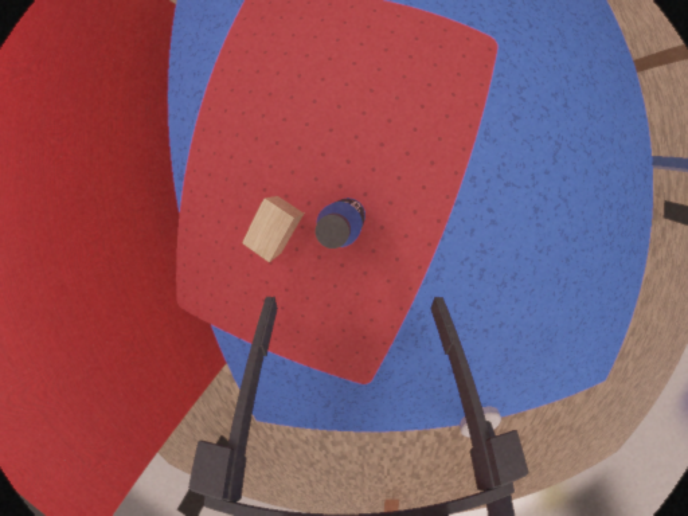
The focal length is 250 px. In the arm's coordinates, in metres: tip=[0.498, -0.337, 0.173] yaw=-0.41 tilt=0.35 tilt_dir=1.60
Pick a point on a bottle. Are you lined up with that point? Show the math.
Bottle: pixel (337, 226)
Spot straight below the gripper: (369, 238)
Error right in the image ≈ -0.024 m
Error up in the image ≈ 0.035 m
Image right, in the arm's axes = (cos(yaw), sin(yaw)) = (cos(-0.41), sin(-0.41)) = (0.917, -0.399)
Image up, in the arm's axes = (-sin(yaw), cos(yaw)) = (0.399, 0.917)
Move = error right * image right + error up * image up = -0.024 * (0.917, -0.399) + 0.035 * (0.399, 0.917) = (-0.008, 0.042) m
Target = tip + move = (0.498, -0.337) + (-0.008, 0.042) = (0.490, -0.295) m
Distance to move = sqrt((-0.008)^2 + 0.042^2) = 0.043 m
Lined up (within 0.02 m)? 0.043 >= 0.02, so no
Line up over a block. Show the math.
Block: pixel (272, 227)
Spot straight below the gripper: (369, 238)
Error right in the image ≈ -0.117 m
Error up in the image ≈ 0.018 m
Image right, in the arm's axes = (cos(yaw), sin(yaw)) = (cos(-0.41), sin(-0.41)) = (0.917, -0.399)
Image up, in the arm's axes = (-sin(yaw), cos(yaw)) = (0.399, 0.917)
Move = error right * image right + error up * image up = -0.117 * (0.917, -0.399) + 0.018 * (0.399, 0.917) = (-0.100, 0.063) m
Target = tip + move = (0.498, -0.337) + (-0.100, 0.063) = (0.398, -0.274) m
Distance to move = sqrt((-0.100)^2 + 0.063^2) = 0.118 m
Already lined up (within 0.02 m)? 0.118 >= 0.02, so no
